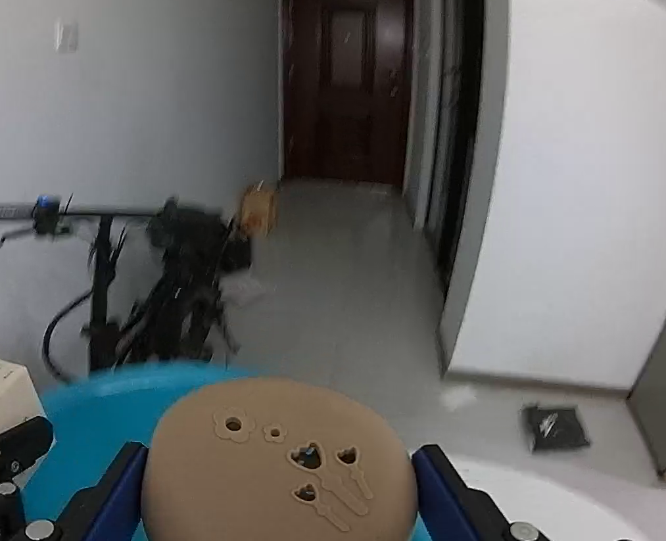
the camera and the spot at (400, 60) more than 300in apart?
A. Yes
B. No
B

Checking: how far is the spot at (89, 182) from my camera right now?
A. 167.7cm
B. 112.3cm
B

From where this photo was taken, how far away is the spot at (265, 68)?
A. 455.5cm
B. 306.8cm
B

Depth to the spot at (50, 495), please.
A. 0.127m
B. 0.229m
B

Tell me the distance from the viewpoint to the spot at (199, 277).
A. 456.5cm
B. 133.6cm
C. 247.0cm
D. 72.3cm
B

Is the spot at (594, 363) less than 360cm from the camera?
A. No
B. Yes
B

